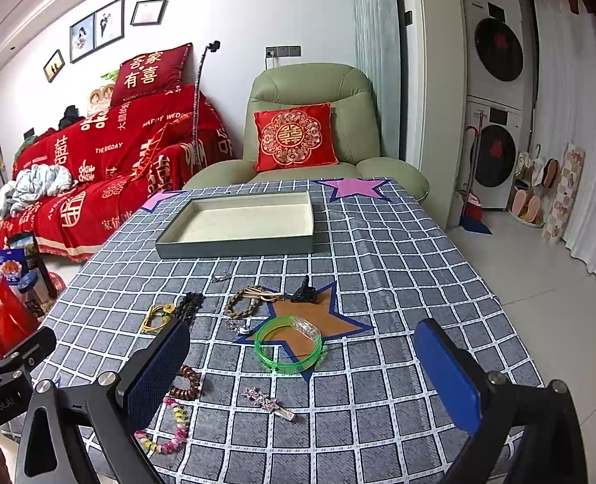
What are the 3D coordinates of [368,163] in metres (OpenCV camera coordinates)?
(0.333, -0.369, 1.189)

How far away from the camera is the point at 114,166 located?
157.3 cm

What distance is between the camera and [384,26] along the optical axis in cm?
106.6

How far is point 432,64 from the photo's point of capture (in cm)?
100.0

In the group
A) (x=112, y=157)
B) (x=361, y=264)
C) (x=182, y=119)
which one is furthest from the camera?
(x=112, y=157)

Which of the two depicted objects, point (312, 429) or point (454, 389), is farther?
point (312, 429)

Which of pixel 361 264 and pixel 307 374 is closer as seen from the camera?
pixel 307 374

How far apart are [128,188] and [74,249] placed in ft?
2.123

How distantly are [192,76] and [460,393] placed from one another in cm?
222.9

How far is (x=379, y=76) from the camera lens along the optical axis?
4.140 ft

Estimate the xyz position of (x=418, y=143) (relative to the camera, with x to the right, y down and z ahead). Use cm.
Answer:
(65.5, -54.1, 127.4)

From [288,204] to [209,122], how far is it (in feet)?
4.597

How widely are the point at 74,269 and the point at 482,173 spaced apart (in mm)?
2982

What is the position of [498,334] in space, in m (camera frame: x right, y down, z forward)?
(0.260, 0.119, 0.258)

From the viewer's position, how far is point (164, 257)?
453 millimetres

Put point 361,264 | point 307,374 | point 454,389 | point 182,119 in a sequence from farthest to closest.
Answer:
point 182,119 → point 361,264 → point 307,374 → point 454,389

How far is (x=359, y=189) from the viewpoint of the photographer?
0.698m

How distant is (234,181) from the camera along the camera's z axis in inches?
42.80

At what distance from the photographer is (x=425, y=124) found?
3.873ft

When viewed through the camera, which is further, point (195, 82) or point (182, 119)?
point (195, 82)

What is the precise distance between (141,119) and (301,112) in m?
1.183

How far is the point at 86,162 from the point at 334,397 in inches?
91.79

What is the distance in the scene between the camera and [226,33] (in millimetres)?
1491
